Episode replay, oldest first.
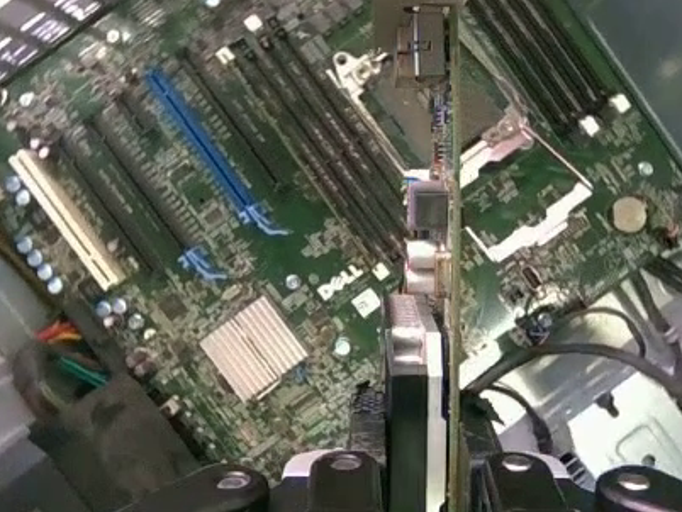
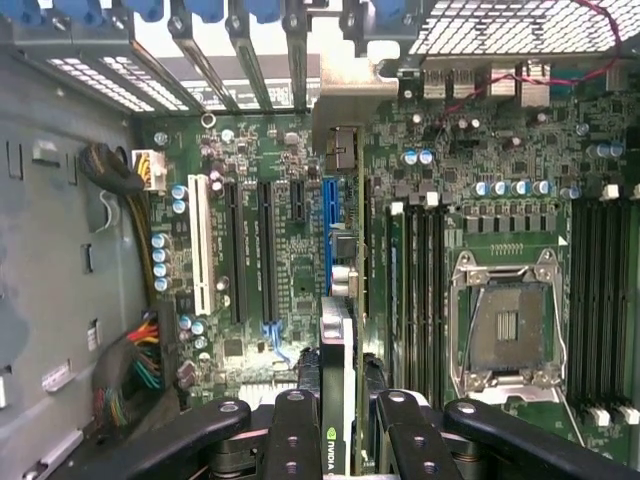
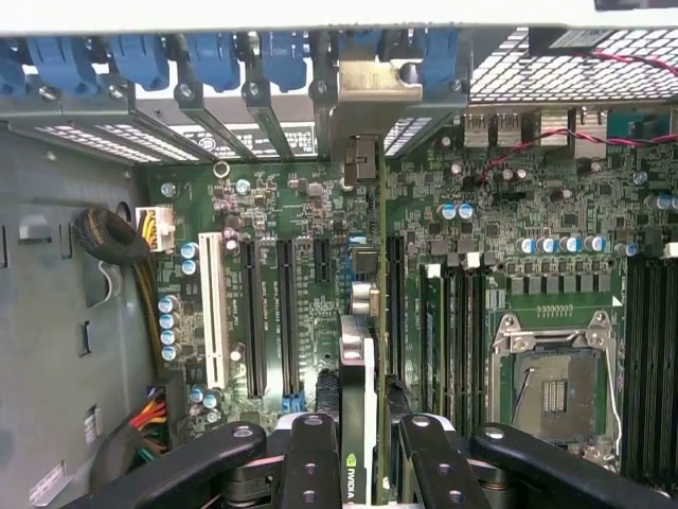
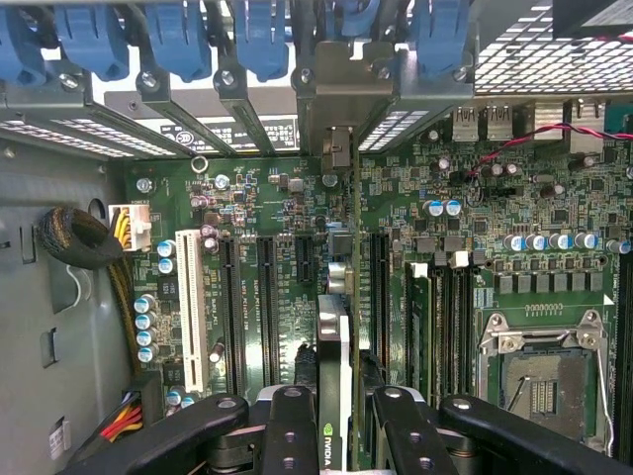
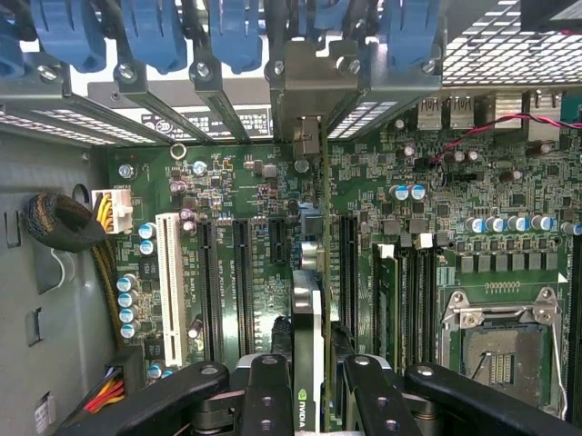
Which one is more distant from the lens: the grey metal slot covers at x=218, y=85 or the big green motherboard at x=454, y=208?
big green motherboard
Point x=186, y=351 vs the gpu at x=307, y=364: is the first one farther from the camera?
yes
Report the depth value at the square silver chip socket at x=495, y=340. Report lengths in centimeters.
22.1
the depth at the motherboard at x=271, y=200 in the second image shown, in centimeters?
24.6
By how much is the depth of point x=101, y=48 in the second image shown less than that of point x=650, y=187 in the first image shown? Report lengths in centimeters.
21.9
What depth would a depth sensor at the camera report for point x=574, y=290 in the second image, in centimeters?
26.2
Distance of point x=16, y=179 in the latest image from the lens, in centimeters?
14.4
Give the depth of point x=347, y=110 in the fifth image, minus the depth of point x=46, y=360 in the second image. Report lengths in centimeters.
-3.7
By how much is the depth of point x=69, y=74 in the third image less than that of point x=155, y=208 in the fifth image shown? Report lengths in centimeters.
9.5
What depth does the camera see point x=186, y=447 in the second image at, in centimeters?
8.3
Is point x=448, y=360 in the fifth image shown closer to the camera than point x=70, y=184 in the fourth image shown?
no
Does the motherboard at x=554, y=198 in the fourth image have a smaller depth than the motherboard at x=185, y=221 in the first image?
yes
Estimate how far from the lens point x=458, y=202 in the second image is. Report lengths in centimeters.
25.8
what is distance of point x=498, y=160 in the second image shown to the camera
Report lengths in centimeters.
25.7
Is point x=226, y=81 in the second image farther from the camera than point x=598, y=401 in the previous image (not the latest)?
no
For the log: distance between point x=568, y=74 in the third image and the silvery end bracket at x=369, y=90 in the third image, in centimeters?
9.8
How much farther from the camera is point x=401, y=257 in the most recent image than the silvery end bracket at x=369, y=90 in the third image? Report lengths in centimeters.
9.4
